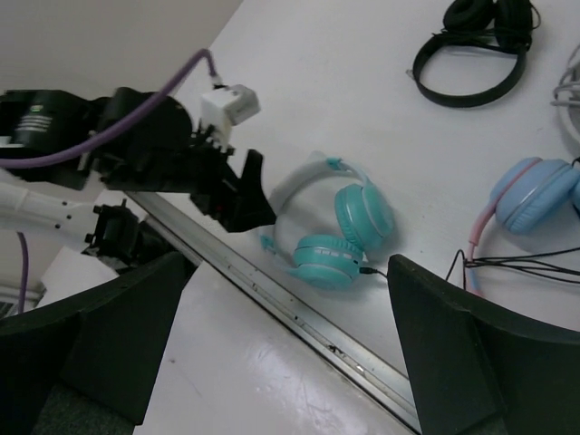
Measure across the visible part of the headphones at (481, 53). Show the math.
Physical size ≈ 14.4 cm
Opposite edges: (418, 53), (526, 53)
Size in the image = 526 - 418 = 108 px
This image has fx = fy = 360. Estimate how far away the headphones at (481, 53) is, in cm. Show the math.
Depth = focal length * physical size / size in the image = 360 * 14.4 / 108 = 48.0 cm
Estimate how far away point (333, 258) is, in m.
0.417
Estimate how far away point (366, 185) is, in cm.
45.2
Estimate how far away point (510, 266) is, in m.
0.382
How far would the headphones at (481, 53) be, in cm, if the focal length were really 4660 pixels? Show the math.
Depth = focal length * physical size / size in the image = 4660 * 14.4 / 108 = 621.3 cm
